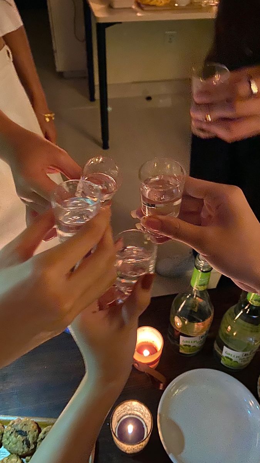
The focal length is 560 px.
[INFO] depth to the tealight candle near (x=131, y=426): 85 centimetres
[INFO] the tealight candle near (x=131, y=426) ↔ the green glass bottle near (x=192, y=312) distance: 21 centimetres
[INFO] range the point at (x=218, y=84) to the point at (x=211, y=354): 43 centimetres
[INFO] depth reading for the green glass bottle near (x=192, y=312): 94 centimetres
